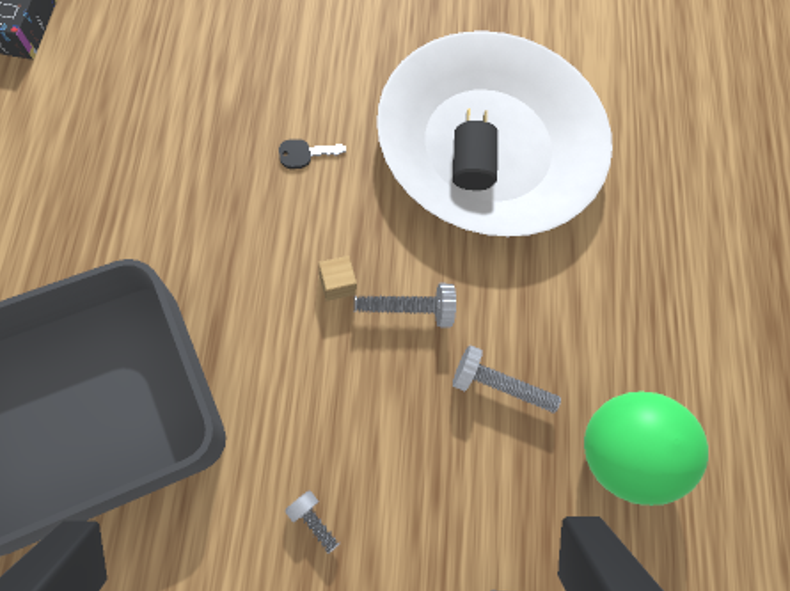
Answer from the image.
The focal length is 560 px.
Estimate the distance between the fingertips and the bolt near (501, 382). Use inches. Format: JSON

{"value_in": 10}

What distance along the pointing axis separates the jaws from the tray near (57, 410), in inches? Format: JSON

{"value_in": 9}

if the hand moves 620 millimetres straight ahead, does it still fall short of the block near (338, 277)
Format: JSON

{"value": false}

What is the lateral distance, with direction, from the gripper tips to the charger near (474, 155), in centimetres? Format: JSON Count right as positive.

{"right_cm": 8}

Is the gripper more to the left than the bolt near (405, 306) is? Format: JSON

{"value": true}

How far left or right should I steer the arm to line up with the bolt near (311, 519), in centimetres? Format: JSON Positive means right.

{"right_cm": -3}

